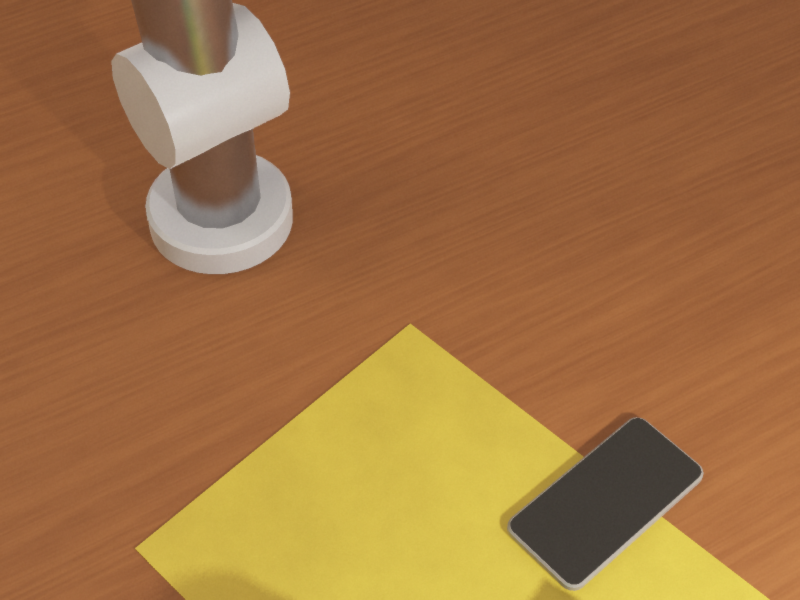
The actual distance between the spot at pixel (193, 43) and the phone at pixel (604, 503) is close to 19.2 inches.
The distance from the camera to the phone at pixel (604, 503) is 39.2 inches.
In this image, the depth of the spot at pixel (193, 43) is roughly 38.8 inches.
The estimated depth of the spot at pixel (483, 546) from the camera is 38.6 inches.
The image puts the spot at pixel (257, 182) at a depth of 45.1 inches.
